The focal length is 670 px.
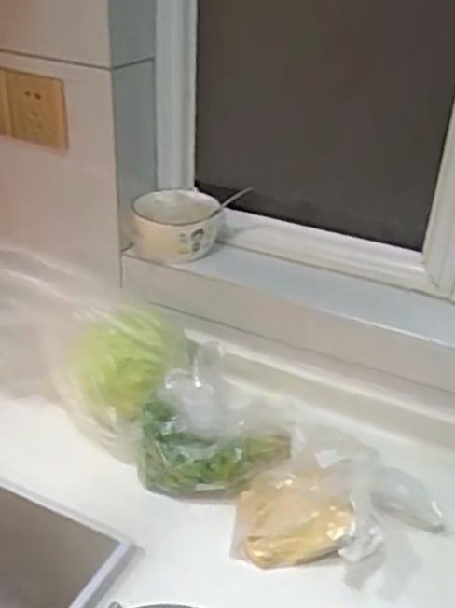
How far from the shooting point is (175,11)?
811mm

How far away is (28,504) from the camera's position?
2.243 ft

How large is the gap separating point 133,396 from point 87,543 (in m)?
0.182

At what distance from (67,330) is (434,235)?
465 millimetres

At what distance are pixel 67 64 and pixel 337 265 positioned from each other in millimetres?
431

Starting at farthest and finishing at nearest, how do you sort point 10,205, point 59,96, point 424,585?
1. point 10,205
2. point 59,96
3. point 424,585

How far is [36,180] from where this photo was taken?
1.470 metres

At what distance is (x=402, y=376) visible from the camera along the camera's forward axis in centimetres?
79.2

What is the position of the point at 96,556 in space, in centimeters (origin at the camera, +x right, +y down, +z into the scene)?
(-12.3, 23.8, 63.0)

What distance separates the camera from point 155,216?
888mm

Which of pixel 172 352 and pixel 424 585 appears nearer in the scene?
pixel 424 585

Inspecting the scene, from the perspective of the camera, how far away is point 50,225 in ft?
5.208

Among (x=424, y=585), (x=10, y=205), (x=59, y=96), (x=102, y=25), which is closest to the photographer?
(x=424, y=585)

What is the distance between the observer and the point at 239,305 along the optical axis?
868 millimetres

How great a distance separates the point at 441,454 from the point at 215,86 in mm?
557

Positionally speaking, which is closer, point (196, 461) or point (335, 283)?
point (196, 461)

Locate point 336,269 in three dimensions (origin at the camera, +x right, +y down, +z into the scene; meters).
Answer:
(0.146, -0.046, 0.890)

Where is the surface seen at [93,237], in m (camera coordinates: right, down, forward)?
(-0.325, -0.162, 1.628)

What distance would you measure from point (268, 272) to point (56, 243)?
0.882 m

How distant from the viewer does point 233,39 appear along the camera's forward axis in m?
0.865

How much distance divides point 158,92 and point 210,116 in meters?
0.079

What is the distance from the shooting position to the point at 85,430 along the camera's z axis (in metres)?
0.783

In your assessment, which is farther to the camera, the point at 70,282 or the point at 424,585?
the point at 70,282
